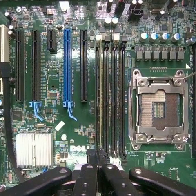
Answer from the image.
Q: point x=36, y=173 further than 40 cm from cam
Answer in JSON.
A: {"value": false}
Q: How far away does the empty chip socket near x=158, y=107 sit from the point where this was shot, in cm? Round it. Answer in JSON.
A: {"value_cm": 21}
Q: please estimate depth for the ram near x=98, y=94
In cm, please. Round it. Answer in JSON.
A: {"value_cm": 21}
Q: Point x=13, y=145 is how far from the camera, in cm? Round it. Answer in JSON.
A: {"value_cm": 20}
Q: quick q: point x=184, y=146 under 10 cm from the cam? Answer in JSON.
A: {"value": false}
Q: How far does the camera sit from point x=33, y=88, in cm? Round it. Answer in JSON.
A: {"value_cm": 20}
